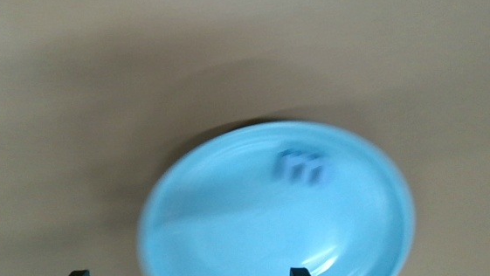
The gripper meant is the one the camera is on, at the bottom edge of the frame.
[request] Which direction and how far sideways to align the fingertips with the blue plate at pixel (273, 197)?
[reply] Right 58 mm.
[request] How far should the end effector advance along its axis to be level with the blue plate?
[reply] 93 mm.
